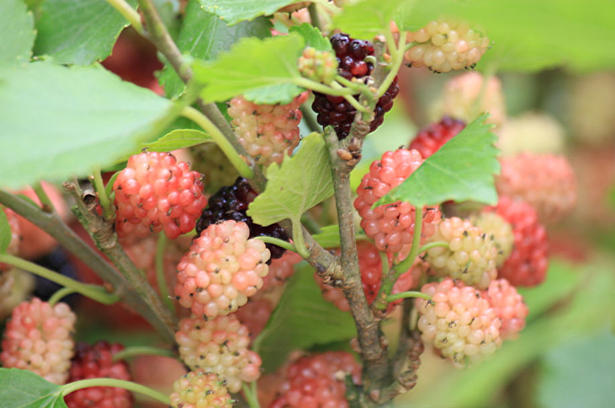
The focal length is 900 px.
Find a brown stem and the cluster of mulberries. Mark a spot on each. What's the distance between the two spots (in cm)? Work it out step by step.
Brown stem: at (353, 275), depth: about 18.2 cm
Cluster of mulberries: at (393, 214), depth: about 18.0 cm
Offset in the image plane: about 1.5 cm
Depth offset = 18.2 - 18.0 = 0.2 cm
Total distance = sqrt(offset in the image plane^2 + depth offset^2) = sqrt(1.5^2 + 0.2^2) = 1.5 cm
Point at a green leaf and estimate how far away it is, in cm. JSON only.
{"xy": [453, 171], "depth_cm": 16.7}
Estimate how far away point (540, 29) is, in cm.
13.2
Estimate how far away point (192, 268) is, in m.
0.175
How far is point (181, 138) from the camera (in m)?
0.179
